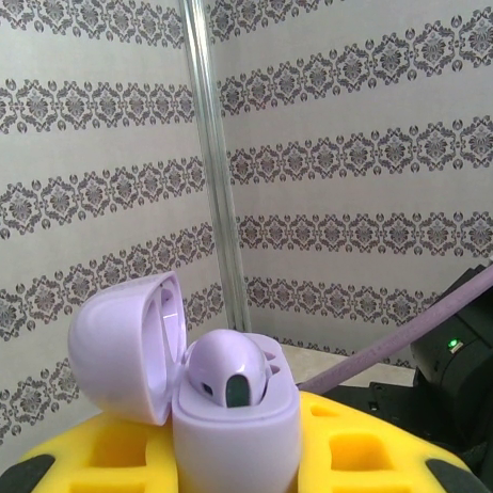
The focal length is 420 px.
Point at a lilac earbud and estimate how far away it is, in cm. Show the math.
Pixel: (227, 367)
Opposite edges: (188, 355), (267, 381)
Apparent size = sqrt((267 - 188)^2 + (381 - 355)^2) = 83 px
True size ≈ 1.4 cm
Depth = focal length * true size / apparent size = 420 * 1.4 / 83 = 7.1 cm
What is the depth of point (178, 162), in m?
0.80
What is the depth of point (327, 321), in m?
0.82
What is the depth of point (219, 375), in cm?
6.6
